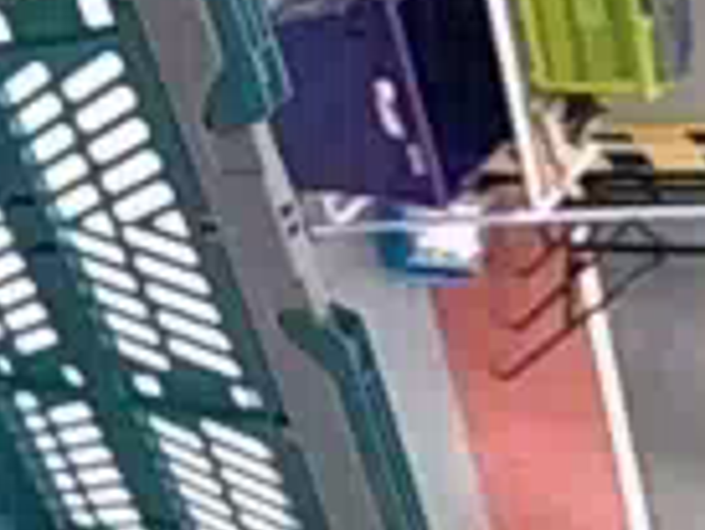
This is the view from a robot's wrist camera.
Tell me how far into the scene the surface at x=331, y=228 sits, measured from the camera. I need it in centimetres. Its depth is about 220.4 cm.
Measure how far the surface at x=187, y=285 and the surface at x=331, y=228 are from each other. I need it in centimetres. Somewhere around 177.2 cm.
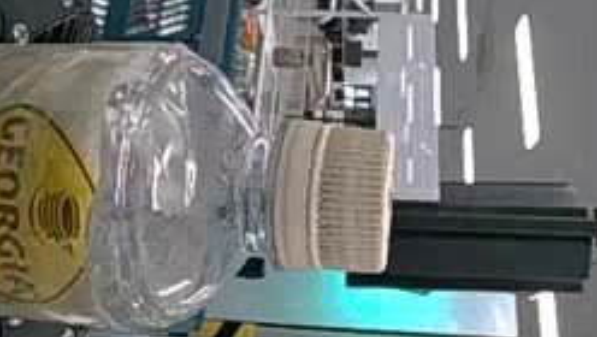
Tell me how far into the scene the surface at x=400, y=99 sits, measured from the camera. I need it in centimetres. Its depth is about 170.8 cm.
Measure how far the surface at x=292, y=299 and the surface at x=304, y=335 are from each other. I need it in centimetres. Somewhere around 15.7 cm.
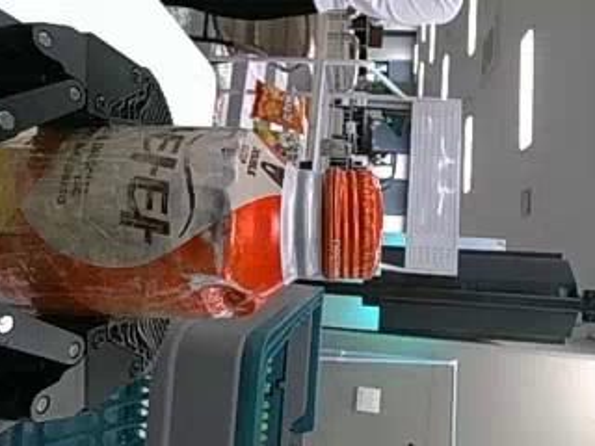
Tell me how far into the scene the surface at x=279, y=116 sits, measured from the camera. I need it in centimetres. Its depth is about 159.6 cm.
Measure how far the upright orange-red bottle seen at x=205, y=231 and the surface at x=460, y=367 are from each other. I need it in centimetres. Somewhere around 229.4 cm.
